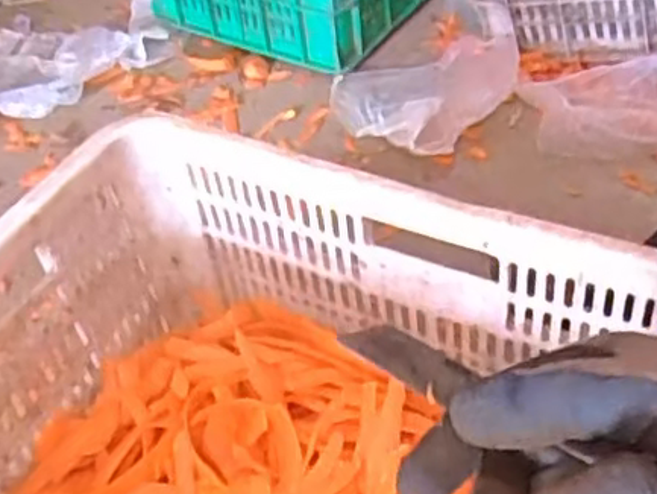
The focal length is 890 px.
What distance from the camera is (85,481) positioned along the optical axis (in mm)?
705

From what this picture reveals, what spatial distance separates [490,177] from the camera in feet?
3.289

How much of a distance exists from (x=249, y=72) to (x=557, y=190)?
44.3cm

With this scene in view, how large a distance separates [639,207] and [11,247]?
653 millimetres

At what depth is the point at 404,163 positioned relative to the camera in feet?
3.327

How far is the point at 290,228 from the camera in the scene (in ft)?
2.251

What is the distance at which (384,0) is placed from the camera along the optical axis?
46.50 inches

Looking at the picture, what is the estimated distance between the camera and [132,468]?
2.195ft

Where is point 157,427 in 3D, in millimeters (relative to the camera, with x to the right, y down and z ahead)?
(-124, 130, 686)

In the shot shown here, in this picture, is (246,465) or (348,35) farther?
(348,35)

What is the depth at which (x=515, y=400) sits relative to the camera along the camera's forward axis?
28.8 centimetres

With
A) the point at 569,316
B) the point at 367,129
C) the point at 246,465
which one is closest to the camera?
the point at 569,316

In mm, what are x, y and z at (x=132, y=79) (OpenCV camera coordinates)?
(-256, -222, 1184)

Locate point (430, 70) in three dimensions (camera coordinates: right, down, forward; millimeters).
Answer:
(133, -230, 1139)

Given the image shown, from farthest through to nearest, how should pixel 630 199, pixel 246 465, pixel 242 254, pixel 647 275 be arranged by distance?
pixel 630 199 > pixel 242 254 > pixel 246 465 > pixel 647 275

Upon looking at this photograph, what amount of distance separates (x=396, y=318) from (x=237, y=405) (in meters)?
0.135

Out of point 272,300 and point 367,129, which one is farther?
point 367,129

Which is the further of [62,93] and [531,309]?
[62,93]

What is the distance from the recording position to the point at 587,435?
285 mm

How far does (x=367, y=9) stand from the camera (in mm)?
1158

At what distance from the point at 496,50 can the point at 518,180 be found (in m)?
0.206

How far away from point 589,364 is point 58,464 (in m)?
0.515

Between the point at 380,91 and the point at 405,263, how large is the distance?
510 mm
